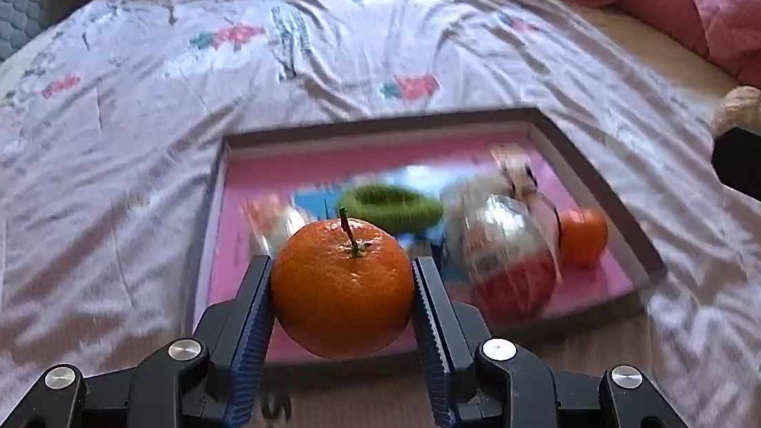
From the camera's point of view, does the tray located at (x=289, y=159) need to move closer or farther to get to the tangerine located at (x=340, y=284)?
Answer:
closer
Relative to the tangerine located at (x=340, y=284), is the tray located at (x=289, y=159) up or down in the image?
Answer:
up
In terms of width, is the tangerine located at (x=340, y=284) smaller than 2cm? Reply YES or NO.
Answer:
NO
